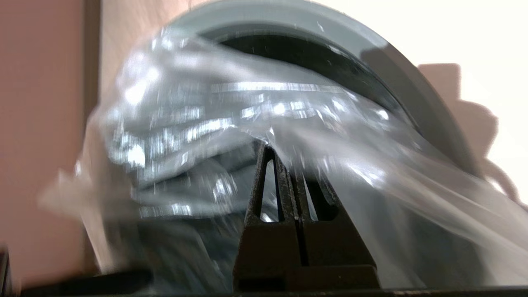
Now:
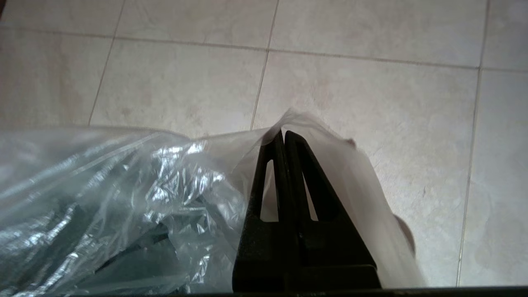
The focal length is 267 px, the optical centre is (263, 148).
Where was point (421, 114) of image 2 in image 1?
out of view
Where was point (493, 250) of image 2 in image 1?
out of view
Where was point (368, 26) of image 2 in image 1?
out of view
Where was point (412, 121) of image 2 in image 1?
out of view
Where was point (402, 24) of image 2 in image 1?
out of view
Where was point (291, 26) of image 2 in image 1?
out of view
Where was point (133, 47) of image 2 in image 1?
out of view
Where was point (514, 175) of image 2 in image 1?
out of view
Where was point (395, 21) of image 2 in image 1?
out of view
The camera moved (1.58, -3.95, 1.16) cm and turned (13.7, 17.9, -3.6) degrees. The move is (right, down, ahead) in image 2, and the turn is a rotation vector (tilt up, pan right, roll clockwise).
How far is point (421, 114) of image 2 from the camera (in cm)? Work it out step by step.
In image 1: out of view, so can't triangulate
Depth ≈ 33.9 cm
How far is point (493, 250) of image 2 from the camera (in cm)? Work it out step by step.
In image 1: out of view, so can't triangulate
Depth ≈ 29.4 cm
